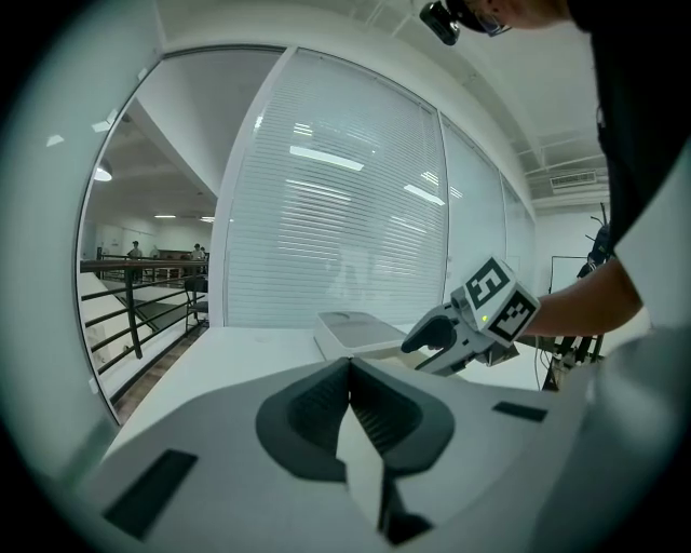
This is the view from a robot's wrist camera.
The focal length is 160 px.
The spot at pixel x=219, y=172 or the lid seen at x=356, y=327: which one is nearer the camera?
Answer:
Pretty sure it's the lid seen at x=356, y=327.
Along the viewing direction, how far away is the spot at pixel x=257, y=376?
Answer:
Roughly 0.294 m from the viewpoint.
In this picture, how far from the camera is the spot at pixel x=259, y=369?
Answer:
I'd say 0.317 m.
